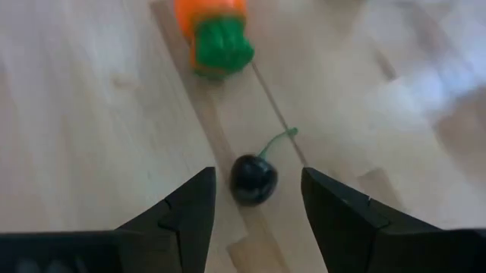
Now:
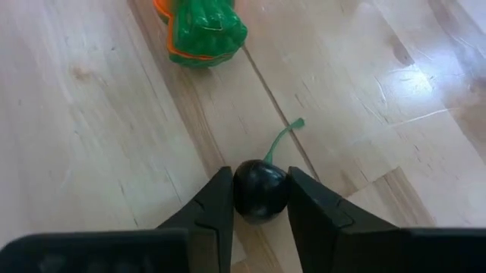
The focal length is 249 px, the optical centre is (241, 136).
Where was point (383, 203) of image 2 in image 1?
hidden
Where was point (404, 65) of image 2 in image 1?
[389, 82]
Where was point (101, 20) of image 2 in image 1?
[135, 37]
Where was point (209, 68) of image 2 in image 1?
[223, 79]
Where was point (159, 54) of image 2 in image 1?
[181, 66]
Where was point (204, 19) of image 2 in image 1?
[221, 42]
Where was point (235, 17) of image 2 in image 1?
[245, 43]
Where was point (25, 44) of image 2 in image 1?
[76, 56]
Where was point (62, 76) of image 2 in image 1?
[104, 83]
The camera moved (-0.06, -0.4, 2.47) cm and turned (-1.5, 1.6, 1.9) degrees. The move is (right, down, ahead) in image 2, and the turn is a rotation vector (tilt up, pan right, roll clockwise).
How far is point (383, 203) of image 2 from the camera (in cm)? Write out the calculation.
Match in image 1: hidden, so can't triangulate
Estimated depth: about 11.9 cm
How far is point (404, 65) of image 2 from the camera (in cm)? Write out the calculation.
Match in image 1: (389, 82)
Lens distortion: small
With the camera's turn undone = (389, 82) rotated by (1.5, -1.6, -1.9) degrees = (379, 71)
Shift in x = 379 - 404 = -25 px
Pixels from centre = 379 - 241 = 138 px
Depth = (focal length * move right - pixels from centre * move ahead) / shift = (249 * (-0.06) - 138 * 2.47) / (-25) = (-14.94 - 340.86) / (-25) = -355.8 / (-25) = 14.2 cm
